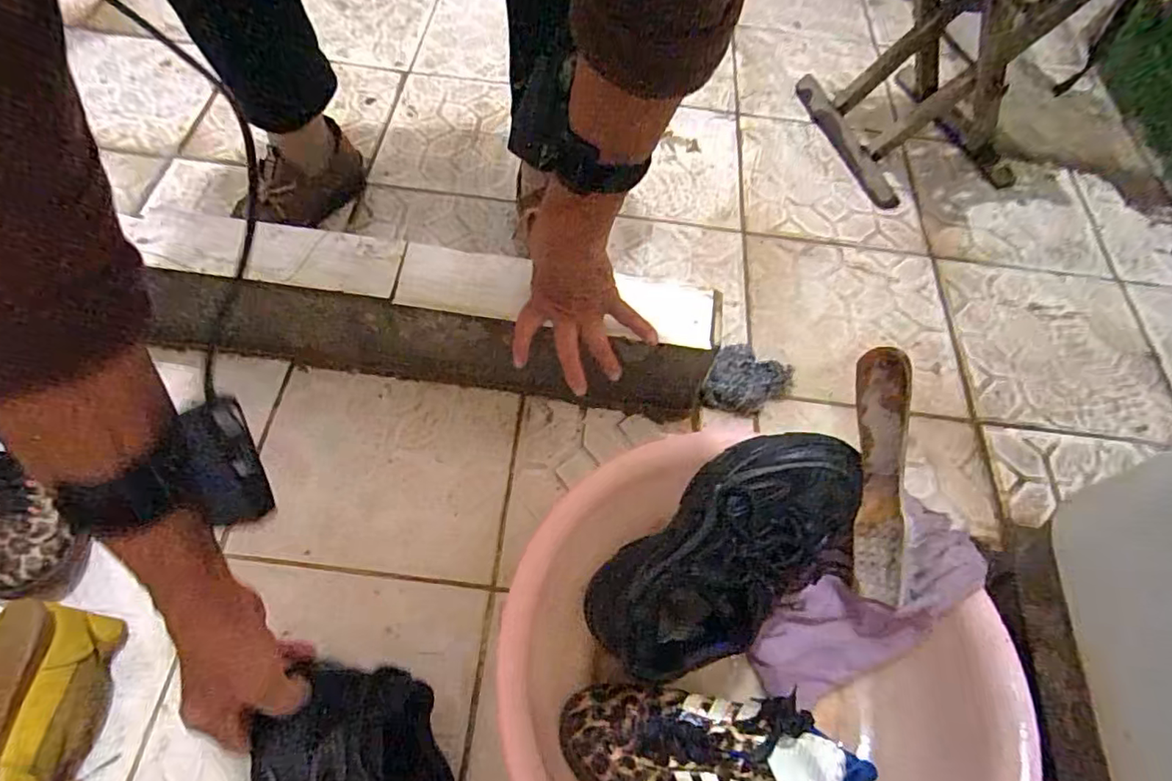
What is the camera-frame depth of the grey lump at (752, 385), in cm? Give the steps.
Opposite edges: (703, 381), (793, 381)
True size across the line of sight ≈ 9.9 cm
Apparent size = 793 - 703 = 90 px
Focal length ≈ 570 px
Distance from the camera = focal length * true size / apparent size = 570 * 9.9 / 90 = 62.7 cm
